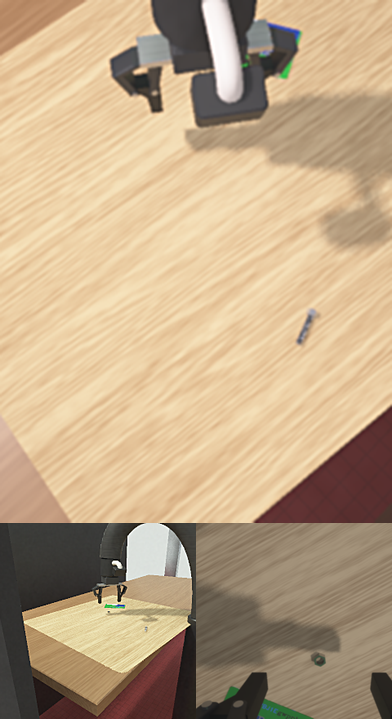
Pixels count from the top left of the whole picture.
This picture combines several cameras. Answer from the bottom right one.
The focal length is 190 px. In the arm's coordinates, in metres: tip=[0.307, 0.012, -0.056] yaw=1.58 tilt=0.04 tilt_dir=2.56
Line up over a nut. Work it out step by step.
Nut: at (319, 663)
Spot straight below the gripper: (318, 652)
Error right in the picture ~ 0.002 m
Error up in the picture ~ -0.009 m
Picture right, in the arm's axes = (cos(yaw), sin(yaw)) = (cos(1.58), sin(1.58)) = (-0.009, 1.000)
Picture up, in the arm's axes = (-sin(yaw), cos(yaw)) = (-1.000, -0.009)
Move = error right * picture right + error up * picture up = 0.002 * (-0.009, 1.000) + (-0.009) * (-1.000, -0.009) = (0.009, 0.002) m
Goal = tip + move = (0.307, 0.012) + (0.009, 0.002) = (0.316, 0.014) m
Length of the move = sqrt(0.009**2 + 0.002**2) = 0.009 m
Lined up before moving (within 0.02 m)? 0.009 < 0.02, so yes
